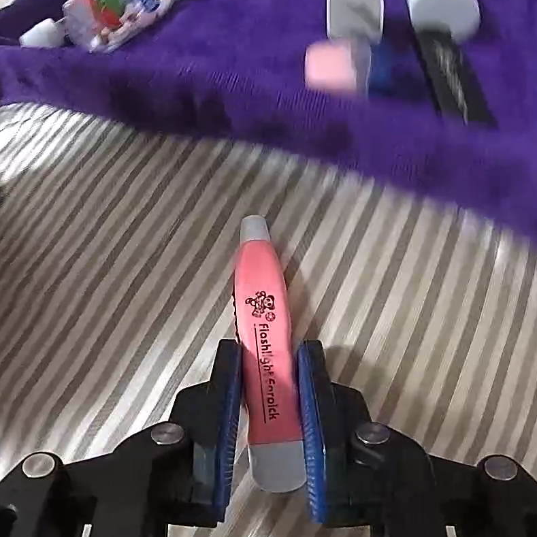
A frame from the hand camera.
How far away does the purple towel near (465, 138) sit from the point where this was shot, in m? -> That's 0.113 m.
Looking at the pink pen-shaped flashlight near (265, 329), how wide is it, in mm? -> About 14 mm.
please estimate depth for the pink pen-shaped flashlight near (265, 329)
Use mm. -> Depth: 121 mm.
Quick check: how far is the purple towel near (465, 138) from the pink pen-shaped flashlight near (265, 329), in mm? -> I get 83 mm.
